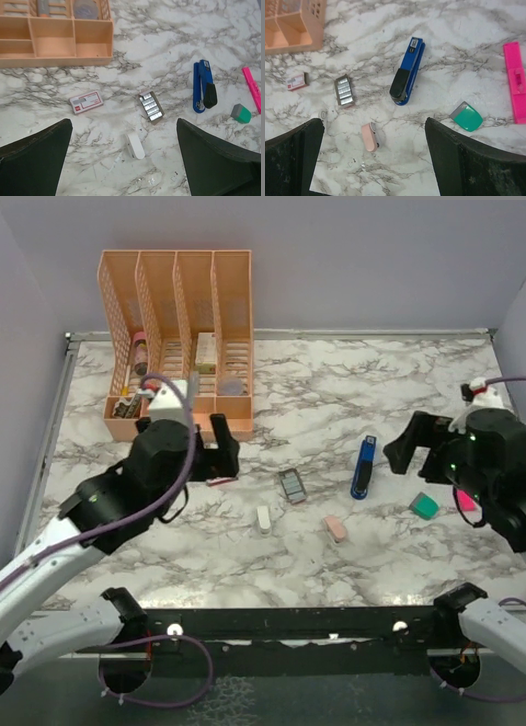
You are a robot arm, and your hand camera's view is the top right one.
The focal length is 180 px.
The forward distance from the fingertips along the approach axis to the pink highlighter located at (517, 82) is 15.1 cm.
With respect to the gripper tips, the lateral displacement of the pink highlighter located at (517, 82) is 26.3 cm right.
